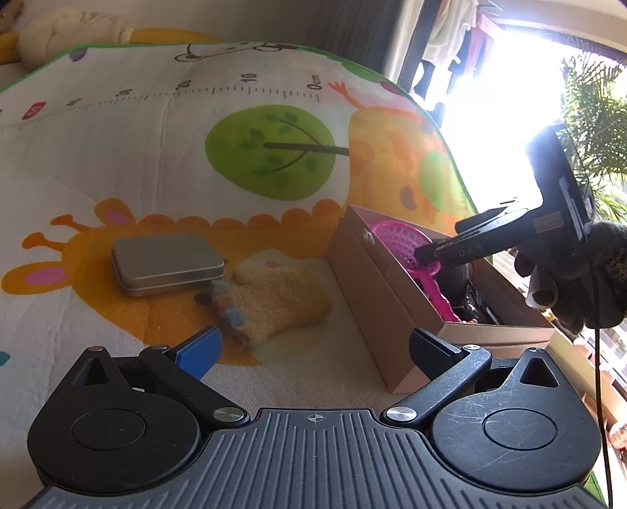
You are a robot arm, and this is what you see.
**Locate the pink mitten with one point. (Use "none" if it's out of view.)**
none

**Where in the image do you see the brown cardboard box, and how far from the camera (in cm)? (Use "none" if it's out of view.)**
(376, 298), 22.5 cm

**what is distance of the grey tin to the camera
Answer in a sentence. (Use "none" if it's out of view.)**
It's roughly 20.3 cm from the lens.

